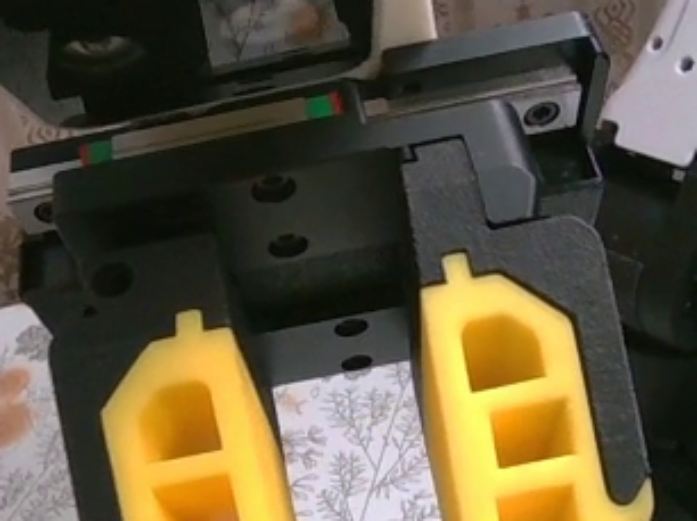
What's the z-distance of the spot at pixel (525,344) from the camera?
It's about 0.124 metres away.

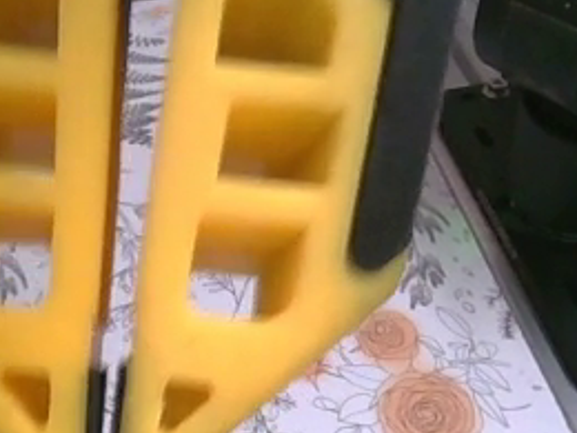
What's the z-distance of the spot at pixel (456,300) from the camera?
It's about 0.388 metres away.

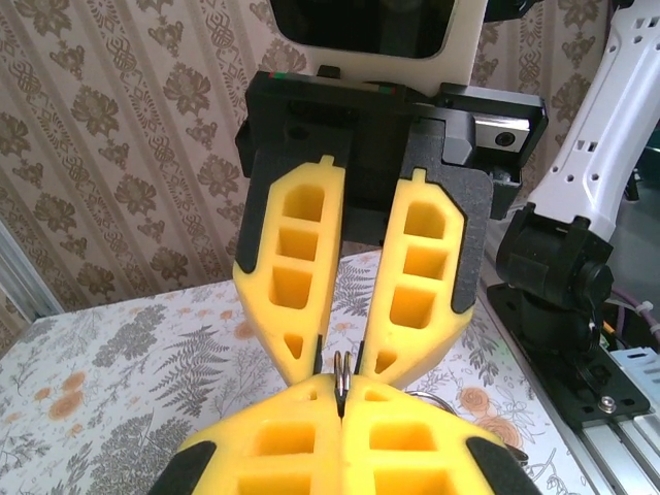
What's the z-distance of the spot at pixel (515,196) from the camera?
It's about 0.139 metres away.

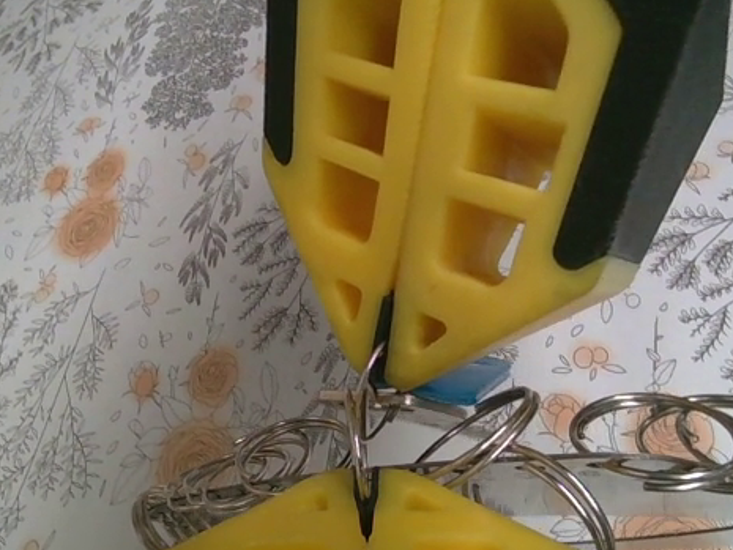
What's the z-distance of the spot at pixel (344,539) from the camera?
It's about 0.070 metres away.

